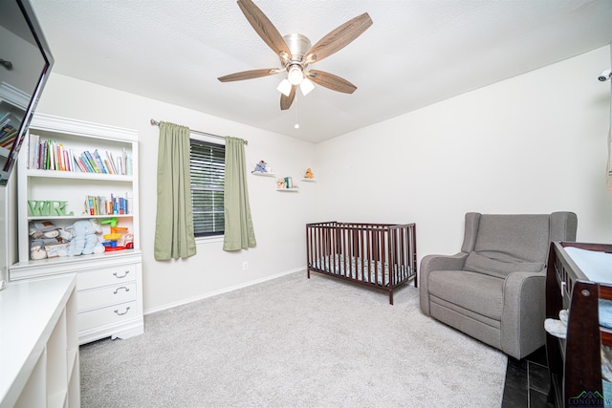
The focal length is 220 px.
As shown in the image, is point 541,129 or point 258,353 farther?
point 541,129

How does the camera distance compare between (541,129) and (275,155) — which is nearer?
(541,129)

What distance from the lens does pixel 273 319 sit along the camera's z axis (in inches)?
84.7

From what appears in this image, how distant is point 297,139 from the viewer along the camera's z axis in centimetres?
396

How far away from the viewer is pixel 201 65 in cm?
190

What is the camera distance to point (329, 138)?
397 centimetres

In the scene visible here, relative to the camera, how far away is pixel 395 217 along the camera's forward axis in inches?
124

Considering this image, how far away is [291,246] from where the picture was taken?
12.3 ft

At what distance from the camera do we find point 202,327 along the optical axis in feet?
6.74

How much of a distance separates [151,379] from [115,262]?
1027 millimetres

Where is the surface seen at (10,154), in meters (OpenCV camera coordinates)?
(-1.47, -0.25, 1.09)

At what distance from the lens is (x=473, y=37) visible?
1.66 meters

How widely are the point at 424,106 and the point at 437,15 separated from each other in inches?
58.5

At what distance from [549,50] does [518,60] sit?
7.2 inches

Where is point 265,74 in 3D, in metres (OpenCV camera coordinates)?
(-0.29, -0.93, 1.57)

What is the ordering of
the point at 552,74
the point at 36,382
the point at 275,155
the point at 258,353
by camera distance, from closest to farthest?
the point at 36,382 → the point at 258,353 → the point at 552,74 → the point at 275,155

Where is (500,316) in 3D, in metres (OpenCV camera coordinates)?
(1.38, 0.80, 1.55)

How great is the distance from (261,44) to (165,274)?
252 centimetres

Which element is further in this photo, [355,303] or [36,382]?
[355,303]

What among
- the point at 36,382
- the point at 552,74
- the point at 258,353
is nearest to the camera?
the point at 36,382

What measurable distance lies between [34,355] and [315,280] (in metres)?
2.98

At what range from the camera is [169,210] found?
2.45 metres

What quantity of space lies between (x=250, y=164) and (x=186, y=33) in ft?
5.88
